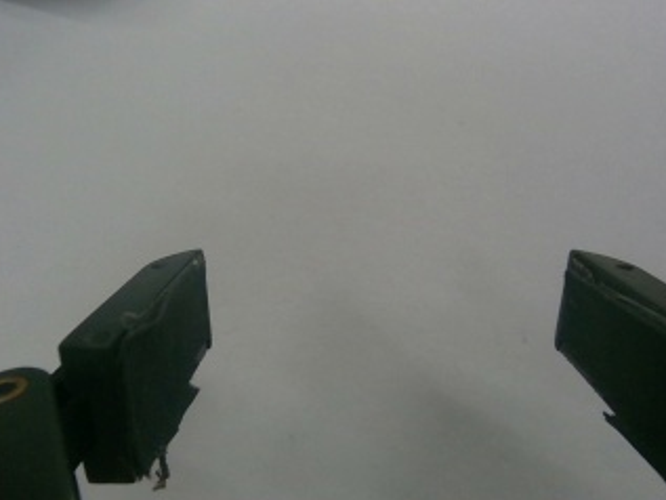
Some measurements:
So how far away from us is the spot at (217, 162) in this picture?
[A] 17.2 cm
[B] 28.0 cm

A

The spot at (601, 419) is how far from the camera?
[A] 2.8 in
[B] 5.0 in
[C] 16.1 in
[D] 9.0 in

B

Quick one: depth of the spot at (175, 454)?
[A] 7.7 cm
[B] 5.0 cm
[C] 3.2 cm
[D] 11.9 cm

D

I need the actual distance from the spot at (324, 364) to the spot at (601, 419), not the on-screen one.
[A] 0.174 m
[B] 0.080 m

B

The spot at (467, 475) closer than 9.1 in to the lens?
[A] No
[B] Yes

B

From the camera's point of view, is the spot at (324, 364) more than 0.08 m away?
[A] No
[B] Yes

B

